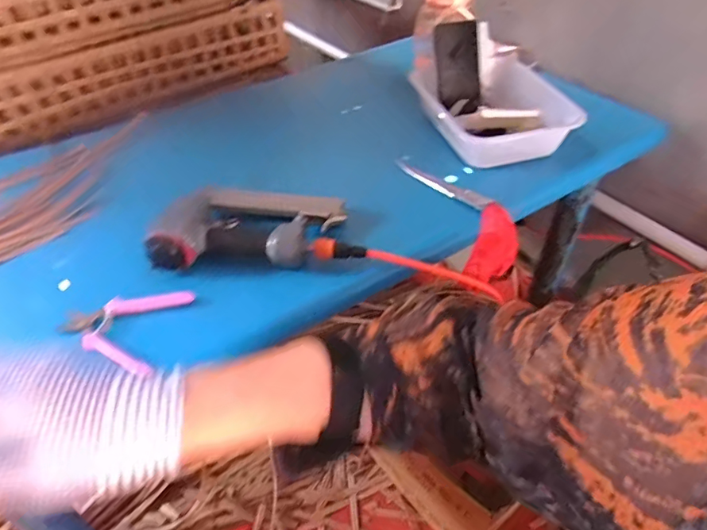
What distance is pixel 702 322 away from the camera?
0.193m

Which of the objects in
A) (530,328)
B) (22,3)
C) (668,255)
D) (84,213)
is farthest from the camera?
(668,255)

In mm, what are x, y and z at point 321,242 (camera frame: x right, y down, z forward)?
(-41, -29, 629)

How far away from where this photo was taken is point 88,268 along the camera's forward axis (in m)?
0.674

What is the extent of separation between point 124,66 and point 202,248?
604 mm

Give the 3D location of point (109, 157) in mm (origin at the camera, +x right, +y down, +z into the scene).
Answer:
(-412, -182, 837)

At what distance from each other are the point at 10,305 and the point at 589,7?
1032mm

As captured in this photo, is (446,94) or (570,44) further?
(570,44)

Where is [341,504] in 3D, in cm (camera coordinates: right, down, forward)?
(-2.1, 44.5, 92.1)

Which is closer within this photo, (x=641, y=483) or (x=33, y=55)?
(x=641, y=483)

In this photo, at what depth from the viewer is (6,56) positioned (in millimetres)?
886

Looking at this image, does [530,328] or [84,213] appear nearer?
[530,328]

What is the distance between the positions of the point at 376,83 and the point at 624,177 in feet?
1.777

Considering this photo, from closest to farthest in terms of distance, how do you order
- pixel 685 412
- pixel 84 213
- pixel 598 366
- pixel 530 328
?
pixel 685 412
pixel 598 366
pixel 530 328
pixel 84 213

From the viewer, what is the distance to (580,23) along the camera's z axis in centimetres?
94.4

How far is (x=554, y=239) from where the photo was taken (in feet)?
3.520

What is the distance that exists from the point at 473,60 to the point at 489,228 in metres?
0.339

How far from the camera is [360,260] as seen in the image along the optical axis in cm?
63.4

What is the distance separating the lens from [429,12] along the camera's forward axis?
97.7 centimetres

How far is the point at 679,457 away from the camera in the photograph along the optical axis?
188 millimetres

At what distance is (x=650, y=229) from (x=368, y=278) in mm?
669

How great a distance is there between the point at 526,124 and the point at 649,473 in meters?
0.714

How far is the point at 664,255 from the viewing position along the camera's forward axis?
982mm
